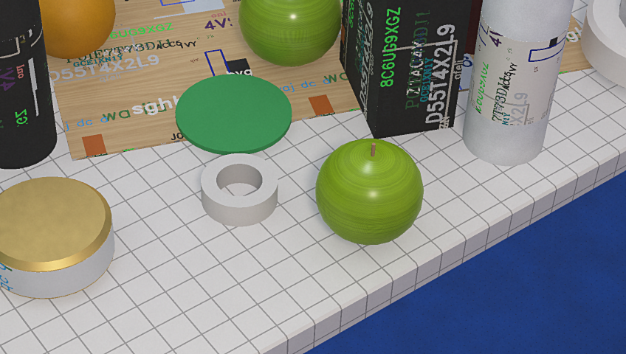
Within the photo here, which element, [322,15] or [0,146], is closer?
[0,146]

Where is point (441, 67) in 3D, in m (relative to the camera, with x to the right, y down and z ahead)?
(0.091, -0.078, 0.942)

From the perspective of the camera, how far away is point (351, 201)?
86.0cm

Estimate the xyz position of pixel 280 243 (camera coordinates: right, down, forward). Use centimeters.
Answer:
(-2.2, 4.5, 90.3)

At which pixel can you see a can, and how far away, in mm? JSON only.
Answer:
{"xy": [53, 237], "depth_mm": 851}

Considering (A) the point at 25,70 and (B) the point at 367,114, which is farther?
(B) the point at 367,114

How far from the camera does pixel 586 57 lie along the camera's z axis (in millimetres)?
1045

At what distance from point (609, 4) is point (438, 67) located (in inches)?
7.37

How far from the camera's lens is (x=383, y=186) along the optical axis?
859 millimetres

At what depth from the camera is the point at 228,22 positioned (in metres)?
1.069

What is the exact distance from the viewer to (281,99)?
998mm

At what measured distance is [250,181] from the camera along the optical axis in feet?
3.079

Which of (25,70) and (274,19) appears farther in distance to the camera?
(274,19)

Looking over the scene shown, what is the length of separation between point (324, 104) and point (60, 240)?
247 mm

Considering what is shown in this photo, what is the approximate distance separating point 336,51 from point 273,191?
18.0cm

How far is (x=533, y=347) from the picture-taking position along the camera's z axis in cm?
167.7

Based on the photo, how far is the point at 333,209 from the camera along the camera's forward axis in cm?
87.0

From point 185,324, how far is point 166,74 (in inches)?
9.63
